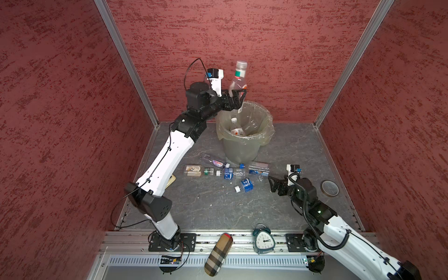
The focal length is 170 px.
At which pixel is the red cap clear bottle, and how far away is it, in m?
(251, 124), 0.972 m
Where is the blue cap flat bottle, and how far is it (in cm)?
(262, 168), 99.6 cm
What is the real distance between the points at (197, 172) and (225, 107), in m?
0.469
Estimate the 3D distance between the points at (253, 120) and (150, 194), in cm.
69.0
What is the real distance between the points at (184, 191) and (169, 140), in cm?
52.5
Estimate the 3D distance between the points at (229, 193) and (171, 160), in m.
0.530
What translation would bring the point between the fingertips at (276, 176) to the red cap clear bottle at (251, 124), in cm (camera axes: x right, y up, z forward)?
-10.7, 26.3, 14.4
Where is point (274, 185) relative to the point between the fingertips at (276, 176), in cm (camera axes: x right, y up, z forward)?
-3.7, -1.9, -9.3
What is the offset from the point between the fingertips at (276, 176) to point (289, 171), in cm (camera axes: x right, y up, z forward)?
2.8, 4.3, -10.0
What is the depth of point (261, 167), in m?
1.000
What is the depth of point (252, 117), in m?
0.994
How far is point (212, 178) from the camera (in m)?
0.965
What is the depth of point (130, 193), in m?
0.431
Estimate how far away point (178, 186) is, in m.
0.937
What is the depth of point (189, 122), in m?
0.502
